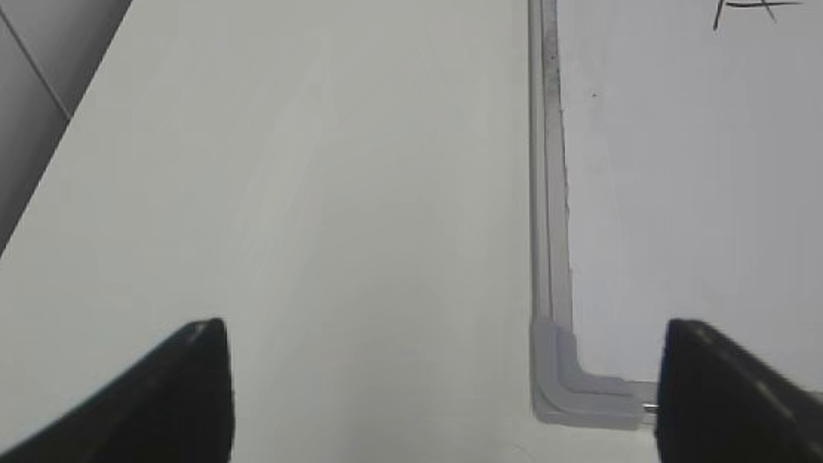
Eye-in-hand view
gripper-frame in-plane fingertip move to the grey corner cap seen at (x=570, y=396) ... Right: 6.2cm, down: 12.6cm.
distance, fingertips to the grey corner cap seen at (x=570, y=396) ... 21.7cm.
